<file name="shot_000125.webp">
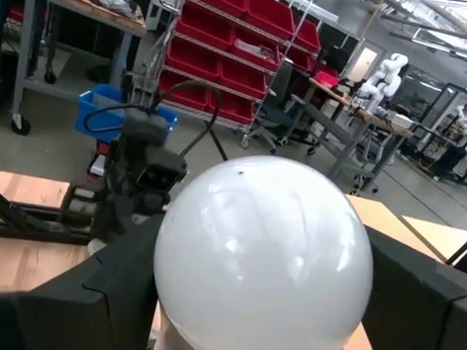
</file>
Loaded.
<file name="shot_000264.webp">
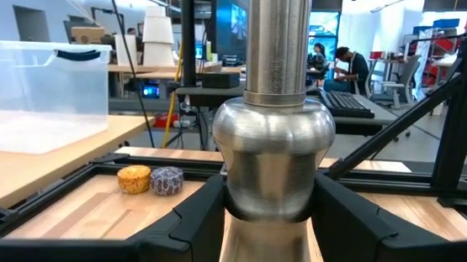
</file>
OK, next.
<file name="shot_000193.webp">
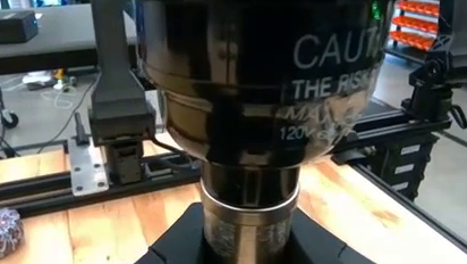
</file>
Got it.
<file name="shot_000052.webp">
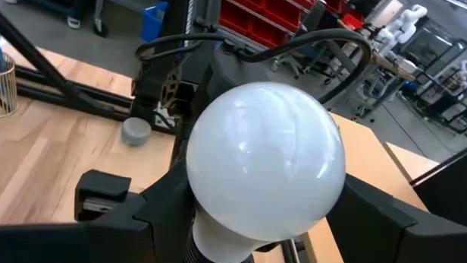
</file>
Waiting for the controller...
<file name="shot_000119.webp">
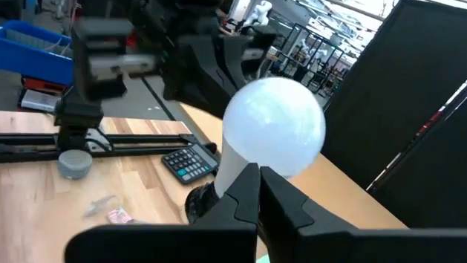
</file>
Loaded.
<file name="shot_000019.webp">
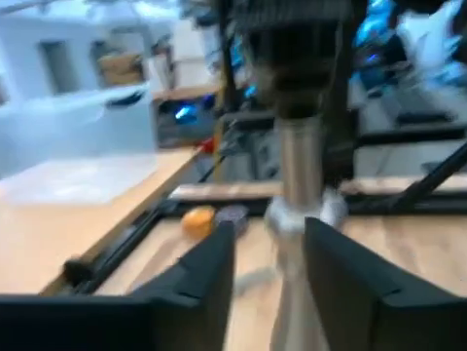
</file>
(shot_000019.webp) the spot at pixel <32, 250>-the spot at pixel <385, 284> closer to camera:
the spot at pixel <385, 284>
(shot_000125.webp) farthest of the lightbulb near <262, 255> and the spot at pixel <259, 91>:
the spot at pixel <259, 91>
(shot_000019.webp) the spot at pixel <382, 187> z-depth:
0.71 m
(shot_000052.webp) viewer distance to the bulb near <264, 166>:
0.08 m
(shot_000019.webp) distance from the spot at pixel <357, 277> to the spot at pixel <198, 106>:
2.55 m
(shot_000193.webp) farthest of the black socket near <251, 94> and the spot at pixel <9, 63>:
the spot at pixel <9, 63>
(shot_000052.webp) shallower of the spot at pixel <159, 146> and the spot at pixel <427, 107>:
the spot at pixel <159, 146>
